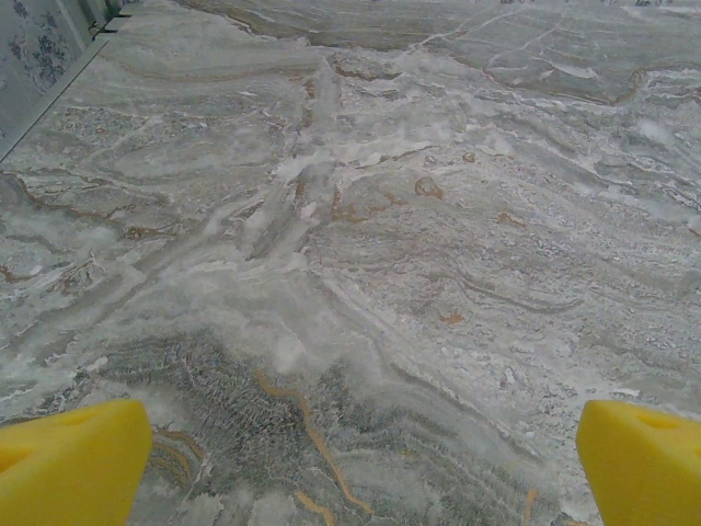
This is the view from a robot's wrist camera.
Question: Which of the surface at column 375, row 385 and the surface at column 428, row 104 is at the front, depth-wise?
1) the surface at column 428, row 104 2) the surface at column 375, row 385
Answer: 2

Question: Which lies at the greater depth: the surface at column 600, row 183 or the surface at column 669, row 507?
1) the surface at column 669, row 507 2) the surface at column 600, row 183
Answer: 2

Question: Given 0.1m, is the surface at column 0, row 357 nearer the camera than that?
1) No 2) Yes
Answer: 1

Question: Is the gap between the camera and the surface at column 473, row 407 smaller than 0.36m?
1) No 2) Yes
Answer: 2

Question: What's the camera's distance to the surface at column 389, row 376?
1) 0.158m 2) 0.102m
Answer: 1

